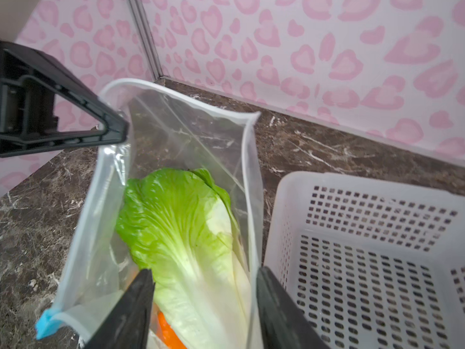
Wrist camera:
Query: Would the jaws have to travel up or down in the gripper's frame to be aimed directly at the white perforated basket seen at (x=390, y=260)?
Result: Down
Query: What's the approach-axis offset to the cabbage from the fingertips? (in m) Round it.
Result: 0.09 m
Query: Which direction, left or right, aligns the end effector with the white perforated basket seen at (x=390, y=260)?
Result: Right
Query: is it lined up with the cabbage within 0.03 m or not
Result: No
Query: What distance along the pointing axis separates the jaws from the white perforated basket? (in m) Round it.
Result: 0.16 m
